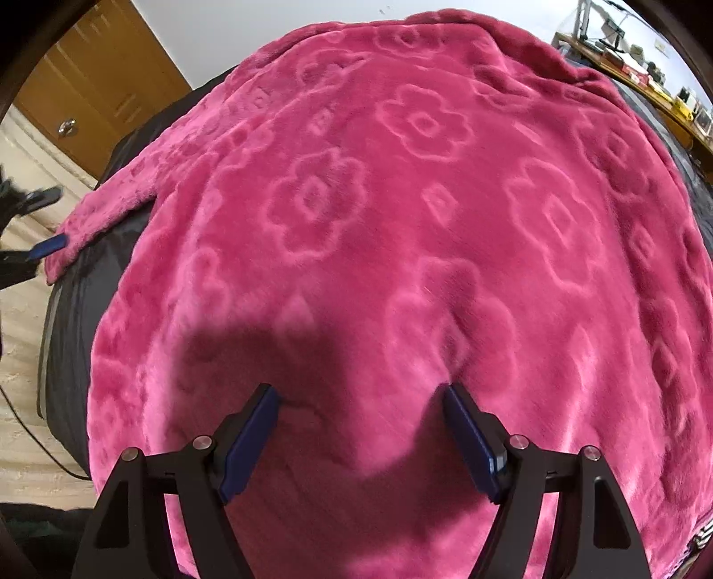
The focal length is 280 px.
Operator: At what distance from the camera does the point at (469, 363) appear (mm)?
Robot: 129mm.
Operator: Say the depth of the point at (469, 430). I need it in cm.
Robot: 9.4cm.
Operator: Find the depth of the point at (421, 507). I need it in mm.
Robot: 114mm.
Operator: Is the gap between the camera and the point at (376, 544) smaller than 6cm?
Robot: No.
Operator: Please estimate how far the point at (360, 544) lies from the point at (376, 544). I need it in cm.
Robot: 0.9cm.
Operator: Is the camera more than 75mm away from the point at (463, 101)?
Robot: Yes.
